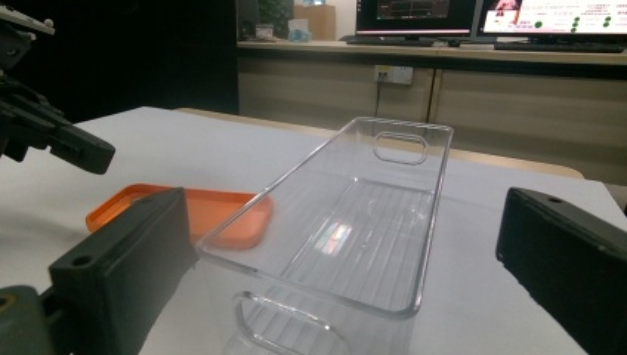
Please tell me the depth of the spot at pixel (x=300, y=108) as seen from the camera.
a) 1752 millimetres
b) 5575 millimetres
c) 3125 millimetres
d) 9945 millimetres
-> a)
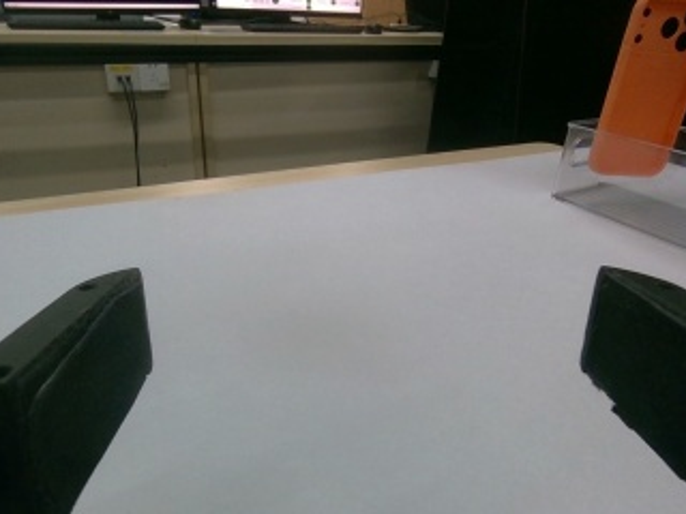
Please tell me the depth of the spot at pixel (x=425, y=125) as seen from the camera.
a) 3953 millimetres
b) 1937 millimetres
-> b)
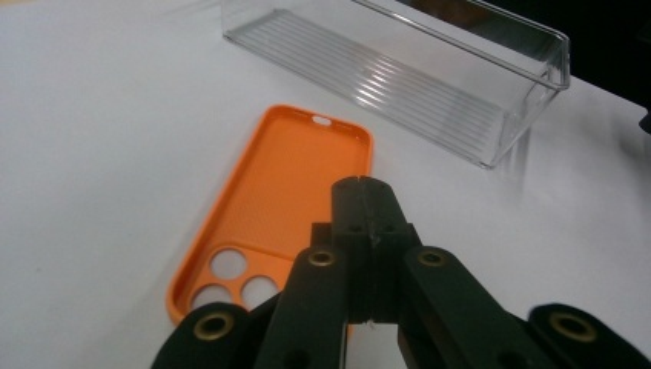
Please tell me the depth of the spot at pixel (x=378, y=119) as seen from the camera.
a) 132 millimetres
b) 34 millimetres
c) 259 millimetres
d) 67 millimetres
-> c)
